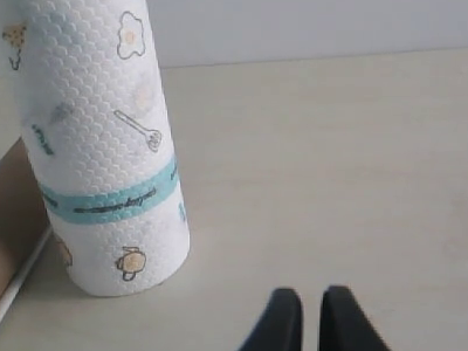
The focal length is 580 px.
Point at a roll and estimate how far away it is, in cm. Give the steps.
Pixel: (84, 104)
Endpoints: (19, 113), (159, 68)
Apparent size = √((159 - 19)² + (113 - 68)²) = 147 px
Actual size ≈ 7.7 cm
Distance from the camera = focal length · actual size / apparent size = 580 · 7.7 / 147 = 30.4 cm
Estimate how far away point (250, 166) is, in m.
0.493
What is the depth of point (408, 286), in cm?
36.6
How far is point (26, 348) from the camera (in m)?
0.344
